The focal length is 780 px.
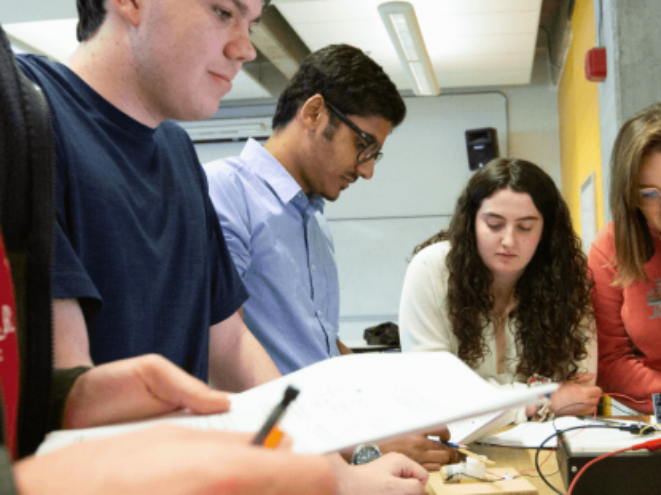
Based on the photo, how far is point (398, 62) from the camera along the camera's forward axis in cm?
701

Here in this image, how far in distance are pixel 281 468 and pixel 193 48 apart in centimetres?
95

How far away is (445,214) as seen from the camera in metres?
8.15

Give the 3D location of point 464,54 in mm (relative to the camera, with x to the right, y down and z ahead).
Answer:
(1207, -1745, 6904)

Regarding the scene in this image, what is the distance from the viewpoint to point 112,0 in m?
1.27

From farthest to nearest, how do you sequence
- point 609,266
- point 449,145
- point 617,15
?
point 449,145
point 617,15
point 609,266

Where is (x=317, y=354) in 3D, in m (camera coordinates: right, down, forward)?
(-0.02, 0.24, 1.82)

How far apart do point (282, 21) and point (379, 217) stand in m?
2.86

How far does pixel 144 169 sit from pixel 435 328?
133cm

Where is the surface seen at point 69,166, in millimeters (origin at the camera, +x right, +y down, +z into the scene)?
(-332, -108, 1077)

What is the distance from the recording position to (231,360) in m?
1.41

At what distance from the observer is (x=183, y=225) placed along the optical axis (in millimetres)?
1263

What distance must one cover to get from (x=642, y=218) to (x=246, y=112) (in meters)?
6.78

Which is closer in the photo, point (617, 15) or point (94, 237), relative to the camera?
point (94, 237)

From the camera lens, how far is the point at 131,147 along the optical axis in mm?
1240

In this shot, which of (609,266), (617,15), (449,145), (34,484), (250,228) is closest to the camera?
(34,484)

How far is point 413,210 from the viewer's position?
8.28 m

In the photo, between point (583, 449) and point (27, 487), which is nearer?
point (27, 487)

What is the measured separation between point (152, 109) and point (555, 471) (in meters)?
0.88

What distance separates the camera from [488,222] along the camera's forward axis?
2398 millimetres

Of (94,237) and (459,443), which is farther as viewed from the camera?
(459,443)

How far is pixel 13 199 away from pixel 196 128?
313 inches

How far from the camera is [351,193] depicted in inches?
326
